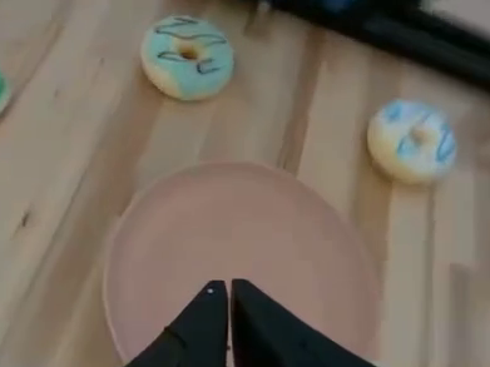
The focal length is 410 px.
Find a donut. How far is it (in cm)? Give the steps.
Pixel: (187, 50)
Opposite edges: (142, 58), (233, 58)
Span in pixels = 233 − 142 = 91 px
Actual span ≈ 8.1 cm
Depth = focal length × actual span / span in pixels = 410 × 8.1 / 91 = 36.5 cm
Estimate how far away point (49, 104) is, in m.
0.335
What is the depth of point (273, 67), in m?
0.404
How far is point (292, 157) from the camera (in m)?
0.364
